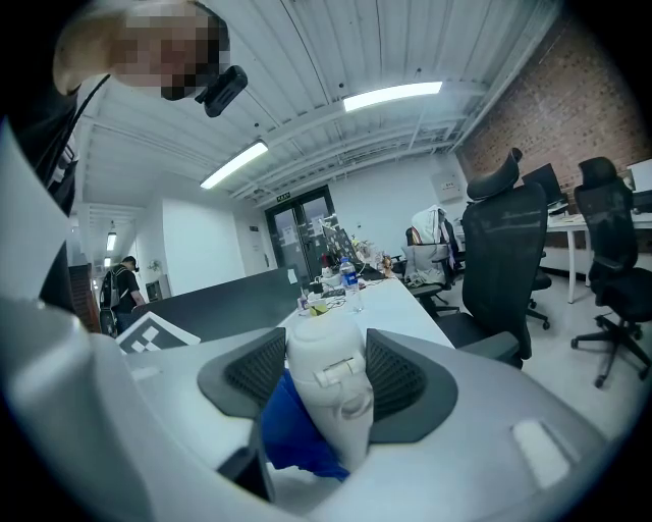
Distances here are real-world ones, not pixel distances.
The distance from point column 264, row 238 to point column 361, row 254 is 2.7m.
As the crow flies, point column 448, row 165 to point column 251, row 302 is 4.1m.
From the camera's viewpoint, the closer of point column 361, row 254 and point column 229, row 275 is point column 361, row 254.
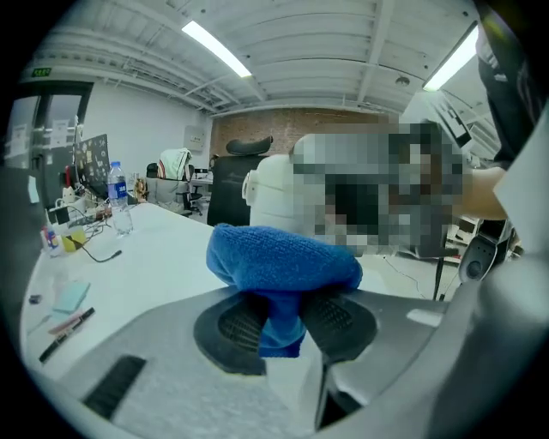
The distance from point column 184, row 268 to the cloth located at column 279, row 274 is 0.3m.
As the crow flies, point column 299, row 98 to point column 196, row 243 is 3.2m.
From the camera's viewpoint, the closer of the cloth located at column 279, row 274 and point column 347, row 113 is the cloth located at column 279, row 274.
